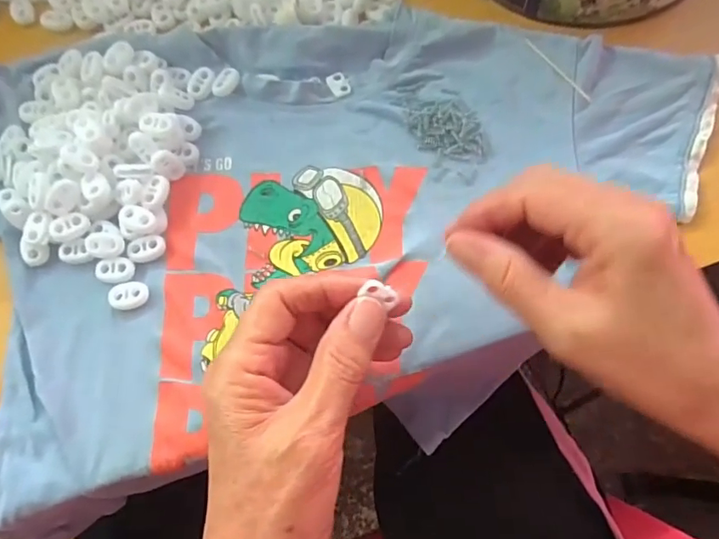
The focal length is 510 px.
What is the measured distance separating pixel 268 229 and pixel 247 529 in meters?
0.169

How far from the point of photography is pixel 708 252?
11.34 inches

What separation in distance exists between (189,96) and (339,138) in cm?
10.3

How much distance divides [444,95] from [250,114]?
0.126 m

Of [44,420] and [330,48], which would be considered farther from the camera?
[330,48]

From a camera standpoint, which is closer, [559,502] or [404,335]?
[404,335]

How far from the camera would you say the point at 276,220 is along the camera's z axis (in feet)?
1.008

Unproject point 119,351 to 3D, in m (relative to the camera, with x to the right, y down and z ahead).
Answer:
(-0.137, 0.047, 0.287)

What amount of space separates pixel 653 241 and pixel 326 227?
0.574 ft

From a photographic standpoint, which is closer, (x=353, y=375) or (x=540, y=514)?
(x=353, y=375)

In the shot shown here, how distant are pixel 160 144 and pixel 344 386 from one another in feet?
0.670

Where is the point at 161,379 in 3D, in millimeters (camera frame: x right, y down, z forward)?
(-110, 61, 281)

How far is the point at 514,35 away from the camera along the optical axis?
32.8 centimetres

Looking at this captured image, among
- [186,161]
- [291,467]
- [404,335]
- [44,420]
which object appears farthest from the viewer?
[186,161]

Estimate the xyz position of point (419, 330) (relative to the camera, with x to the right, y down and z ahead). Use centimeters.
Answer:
(3.3, 3.4, 28.2)

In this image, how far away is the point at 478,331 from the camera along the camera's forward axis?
0.924 ft

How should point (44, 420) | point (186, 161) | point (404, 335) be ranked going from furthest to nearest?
1. point (186, 161)
2. point (44, 420)
3. point (404, 335)

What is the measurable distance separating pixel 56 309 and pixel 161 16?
209 mm

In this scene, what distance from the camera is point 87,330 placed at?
0.292 meters

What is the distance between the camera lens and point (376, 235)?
0.300 metres

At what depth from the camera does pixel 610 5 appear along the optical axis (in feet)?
1.039

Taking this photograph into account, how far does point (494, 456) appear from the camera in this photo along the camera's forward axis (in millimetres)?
387

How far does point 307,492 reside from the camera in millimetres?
188
